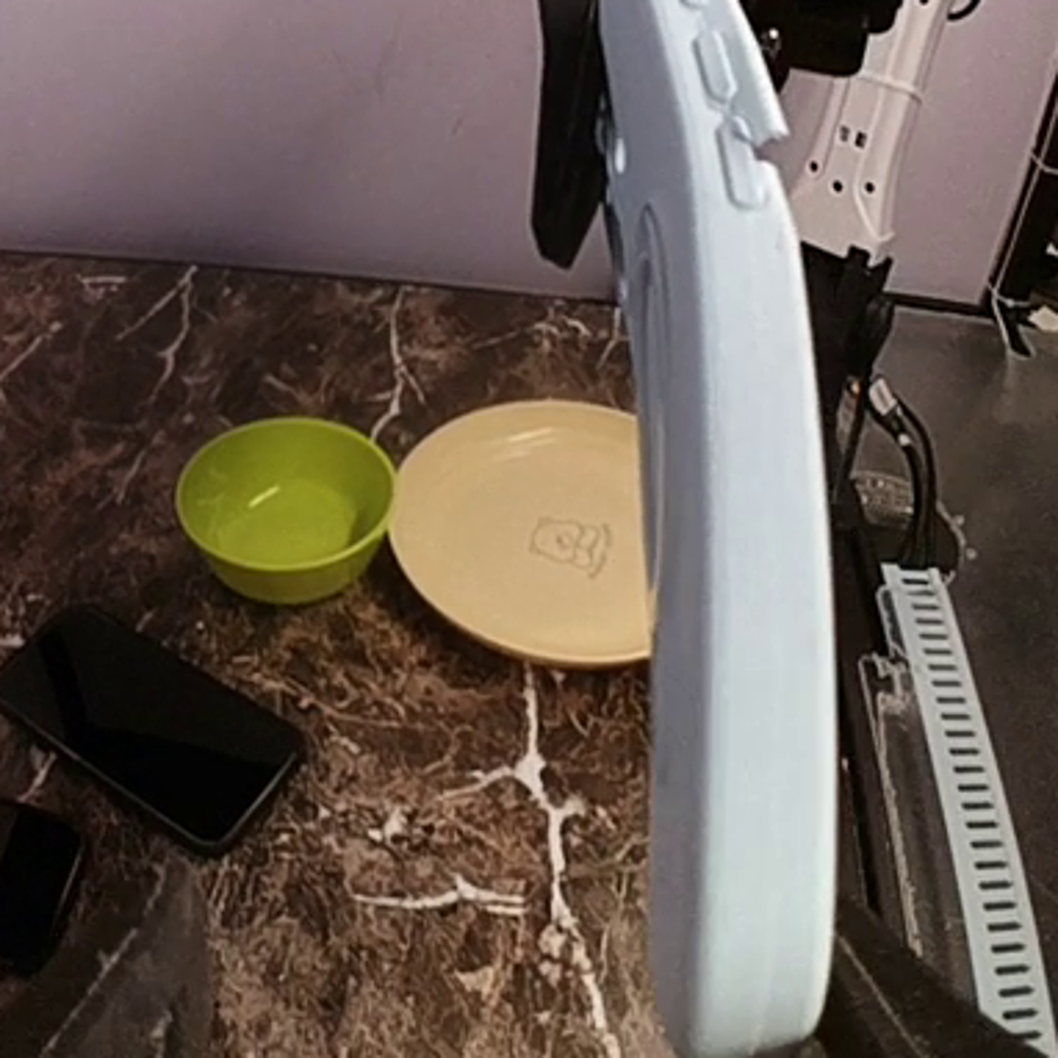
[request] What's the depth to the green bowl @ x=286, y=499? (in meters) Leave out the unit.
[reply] 0.514
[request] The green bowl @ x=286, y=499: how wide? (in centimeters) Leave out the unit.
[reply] 10.8
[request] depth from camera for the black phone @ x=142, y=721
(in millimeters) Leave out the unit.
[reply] 401
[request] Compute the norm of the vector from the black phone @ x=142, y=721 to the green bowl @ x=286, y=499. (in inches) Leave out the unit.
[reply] 6.1
